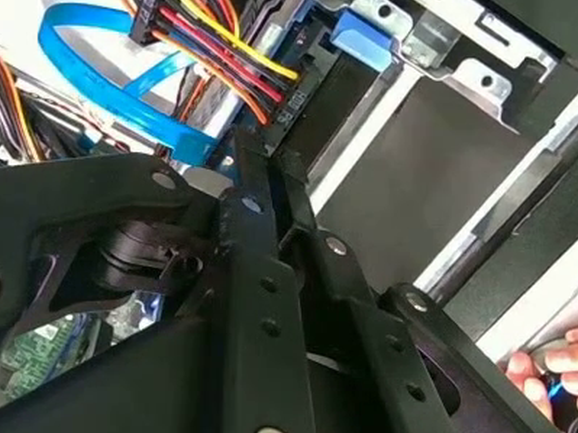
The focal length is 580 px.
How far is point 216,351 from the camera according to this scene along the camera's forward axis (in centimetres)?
7.7

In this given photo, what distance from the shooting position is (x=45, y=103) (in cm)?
25.6

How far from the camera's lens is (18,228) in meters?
0.077

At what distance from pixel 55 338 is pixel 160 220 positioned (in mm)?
299

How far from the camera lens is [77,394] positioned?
65 millimetres

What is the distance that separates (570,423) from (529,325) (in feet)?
0.218

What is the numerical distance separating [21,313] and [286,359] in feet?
0.114

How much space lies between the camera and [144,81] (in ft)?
0.797

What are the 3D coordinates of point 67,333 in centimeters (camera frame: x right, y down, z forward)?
(-14.5, 7.7, 36.3)

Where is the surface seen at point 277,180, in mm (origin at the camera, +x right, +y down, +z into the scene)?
(-3, -9, 147)

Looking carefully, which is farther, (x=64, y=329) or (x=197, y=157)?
(x=64, y=329)

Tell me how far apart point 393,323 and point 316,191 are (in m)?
0.085

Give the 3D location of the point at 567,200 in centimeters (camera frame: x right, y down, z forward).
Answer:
(7.6, -0.5, 16.9)

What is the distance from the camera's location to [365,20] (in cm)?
15.7

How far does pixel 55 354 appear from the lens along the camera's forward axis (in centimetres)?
37.2

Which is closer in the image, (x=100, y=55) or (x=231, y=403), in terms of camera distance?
(x=231, y=403)

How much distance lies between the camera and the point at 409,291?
0.128 meters

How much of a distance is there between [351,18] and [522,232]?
78mm

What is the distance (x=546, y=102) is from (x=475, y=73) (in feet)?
0.065

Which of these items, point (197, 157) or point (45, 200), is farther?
point (197, 157)

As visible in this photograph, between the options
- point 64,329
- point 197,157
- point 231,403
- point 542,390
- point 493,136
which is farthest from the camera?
point 542,390

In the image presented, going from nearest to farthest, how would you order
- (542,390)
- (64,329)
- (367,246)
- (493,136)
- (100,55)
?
(493,136), (367,246), (100,55), (64,329), (542,390)

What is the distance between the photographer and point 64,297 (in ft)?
0.339
